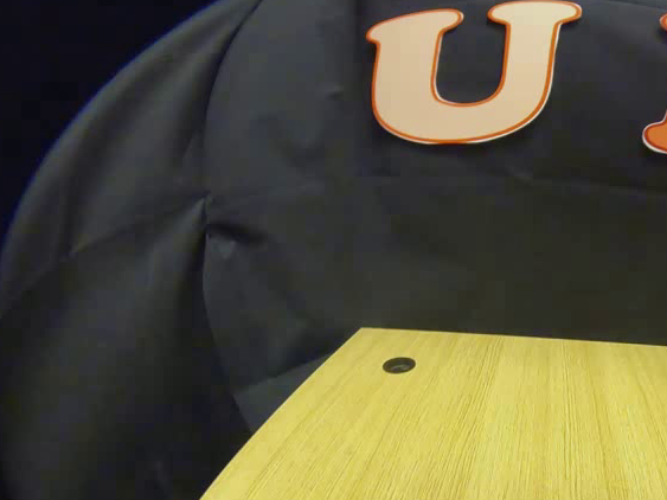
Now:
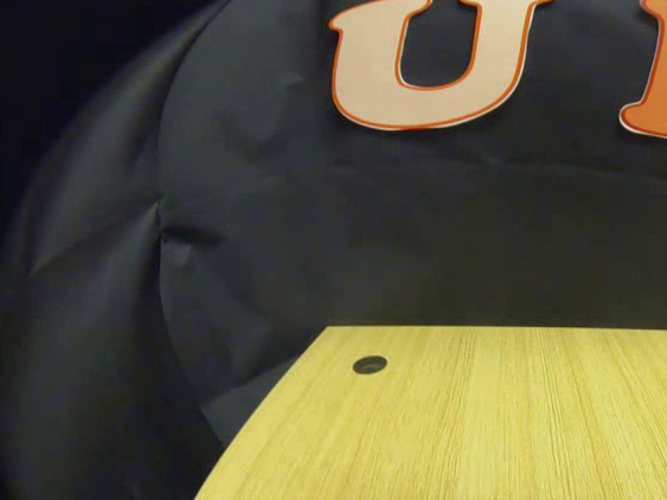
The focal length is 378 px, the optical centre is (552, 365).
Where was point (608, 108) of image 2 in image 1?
[632, 127]
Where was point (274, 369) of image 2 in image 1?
[306, 364]
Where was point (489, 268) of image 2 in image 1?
[518, 279]
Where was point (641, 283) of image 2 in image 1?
[663, 300]
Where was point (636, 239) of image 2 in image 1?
[659, 257]
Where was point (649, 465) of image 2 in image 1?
[657, 472]
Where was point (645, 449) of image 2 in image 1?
[654, 458]
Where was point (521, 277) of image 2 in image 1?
[548, 290]
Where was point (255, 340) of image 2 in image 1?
[290, 335]
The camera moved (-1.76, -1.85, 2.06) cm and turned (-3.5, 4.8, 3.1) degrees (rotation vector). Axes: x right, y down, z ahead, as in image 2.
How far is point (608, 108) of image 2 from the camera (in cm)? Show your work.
Match in image 1: (632, 127)
Lens distortion: too large to triangulate
Depth ≈ 37.5 cm
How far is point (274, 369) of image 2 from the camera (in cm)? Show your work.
Match in image 1: (306, 364)
Lens distortion: too large to triangulate
Depth ≈ 52.3 cm
